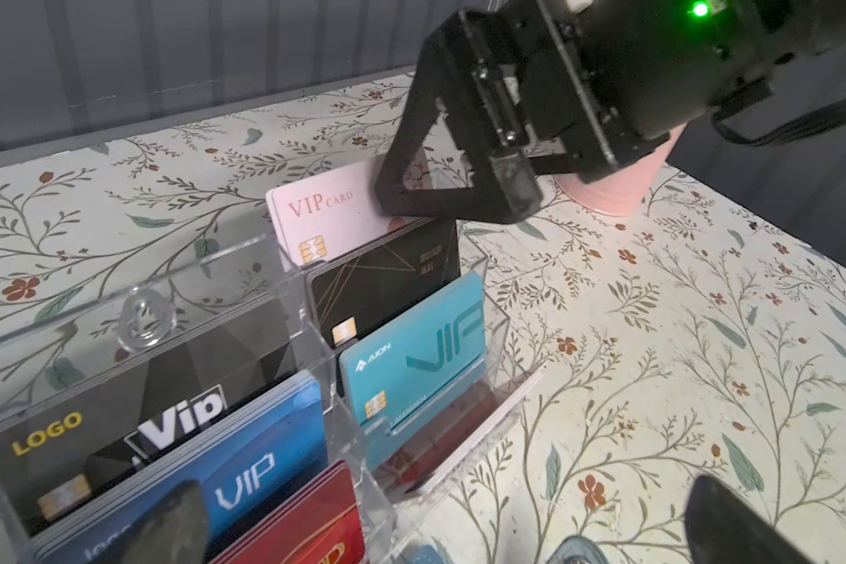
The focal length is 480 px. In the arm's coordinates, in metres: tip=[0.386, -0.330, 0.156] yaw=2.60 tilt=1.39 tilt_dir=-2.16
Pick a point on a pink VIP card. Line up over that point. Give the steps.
Pink VIP card: at (330, 216)
Spot straight below the gripper: below the image
Offset right in the image ~ -0.040 m
Offset up in the image ~ 0.129 m
Image right, in the arm's axes = (cos(yaw), sin(yaw)) = (cos(2.60), sin(2.60)) = (-0.857, 0.516)
Image up, in the arm's axes = (-sin(yaw), cos(yaw)) = (-0.516, -0.857)
Move = offset right * image right + offset up * image up = -0.040 * (-0.857, 0.516) + 0.129 * (-0.516, -0.857) = (-0.032, -0.131) m
Goal = tip + move = (0.386, -0.330) + (-0.032, -0.131) = (0.354, -0.461) m
Distance to move = sqrt((-0.032)**2 + (-0.131)**2) = 0.135 m
Lined up to begin with (within 0.02 m)? 0.135 >= 0.02, so no
